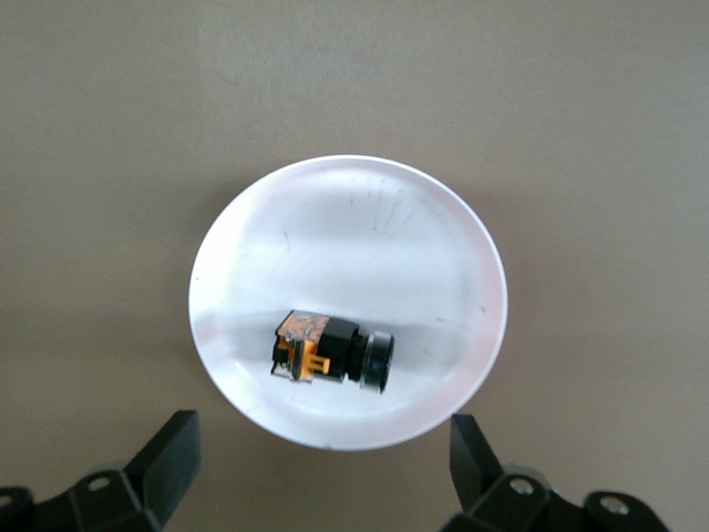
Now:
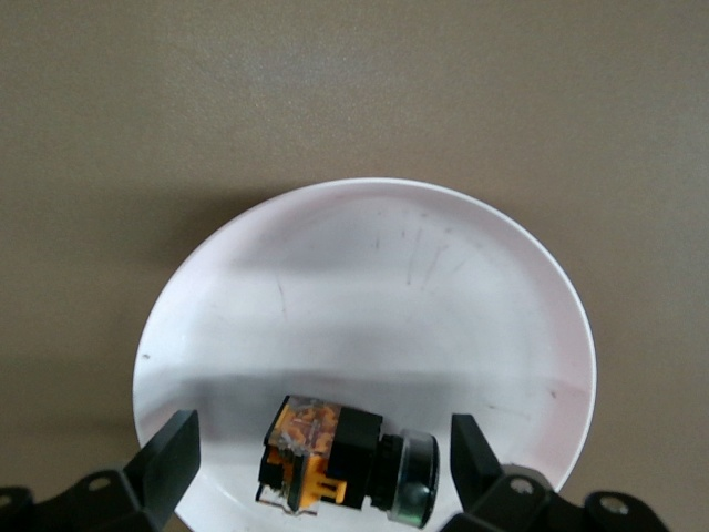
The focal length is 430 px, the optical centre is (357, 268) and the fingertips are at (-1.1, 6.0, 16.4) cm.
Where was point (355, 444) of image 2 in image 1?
[336, 336]
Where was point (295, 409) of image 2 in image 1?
[297, 317]
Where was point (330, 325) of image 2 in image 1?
[321, 259]
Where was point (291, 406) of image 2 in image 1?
[295, 316]
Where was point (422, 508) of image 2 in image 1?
[379, 376]
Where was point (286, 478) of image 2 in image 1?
[290, 358]
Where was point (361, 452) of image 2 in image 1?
[340, 341]
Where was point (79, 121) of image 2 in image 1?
[149, 122]
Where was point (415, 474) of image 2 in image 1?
[376, 357]
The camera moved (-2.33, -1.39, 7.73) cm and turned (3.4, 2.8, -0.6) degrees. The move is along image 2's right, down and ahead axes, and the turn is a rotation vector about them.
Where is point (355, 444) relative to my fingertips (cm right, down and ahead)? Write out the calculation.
Same point in image 1: (336, 336)
Lens distortion: small
Corrected for the turn = (336, 336) rotated by (-3.4, -2.8, 0.6) degrees = (314, 362)
Shift in y = 362 − 444 = -82 px
Pixels from centre = 362 − 268 = 94 px
Depth = (focal length × move down − pixels from centre × move ahead) ÷ shift = (430 × (-1.39) − 94 × 7.73) ÷ (-82) = (-597.7 − 726.62) ÷ (-82) = -1324.32 ÷ (-82) = 16.2 cm
Right of the camera = (x − centre x) × depth ÷ focal length = (355 − 357) × 16.2 ÷ 430 = -0.1 cm
Down from the camera = (y − centre y) × depth ÷ focal length = (444 − 268) × 16.2 ÷ 430 = 6.6 cm
From the fingertips = (right, down, depth) − fingertips = (-0.1, 6.6, 16.2) − (-1.1, 6.0, 16.4) = (1.0, 0.6, -0.2) cm
If I closed now, would that point be between the fingertips? yes
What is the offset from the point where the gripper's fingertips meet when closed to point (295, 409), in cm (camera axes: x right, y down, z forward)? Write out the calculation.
Same point in image 1: (297, 317)
Lens distortion: small
Corrected for the turn = (297, 317) rotated by (-3.4, -2.8, 0.6) degrees = (274, 343)
Shift in y = 343 − 409 = -66 px
Pixels from centre = 343 − 268 = 75 px
Depth = (focal length × move down − pixels from centre × move ahead) ÷ shift = (430 × (-1.39) − 75 × 7.73) ÷ (-66) = (-597.7 − 579.75) ÷ (-66) = -1177.45 ÷ (-66) = 17.8 cm
Right of the camera = (x − centre x) × depth ÷ focal length = (295 − 357) × 17.8 ÷ 430 = -2.6 cm
Down from the camera = (y − centre y) × depth ÷ focal length = (409 − 268) × 17.8 ÷ 430 = 5.8 cm
From the fingertips = (right, down, depth) − fingertips = (-2.6, 5.8, 17.8) − (-1.1, 6.0, 16.4) = (-1.5, -0.2, 1.4) cm
If I closed now, would that point be between the fingertips? no
